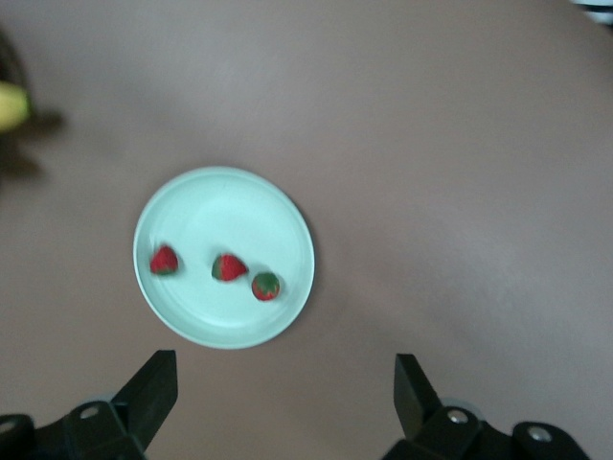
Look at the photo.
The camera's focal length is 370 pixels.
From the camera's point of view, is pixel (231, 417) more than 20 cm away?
yes
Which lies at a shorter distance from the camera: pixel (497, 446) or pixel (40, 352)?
pixel (497, 446)
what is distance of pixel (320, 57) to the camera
38.2 cm
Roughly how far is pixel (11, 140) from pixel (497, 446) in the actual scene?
52.7 cm
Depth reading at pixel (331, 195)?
40.8 cm
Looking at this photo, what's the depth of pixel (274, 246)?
41.8 cm
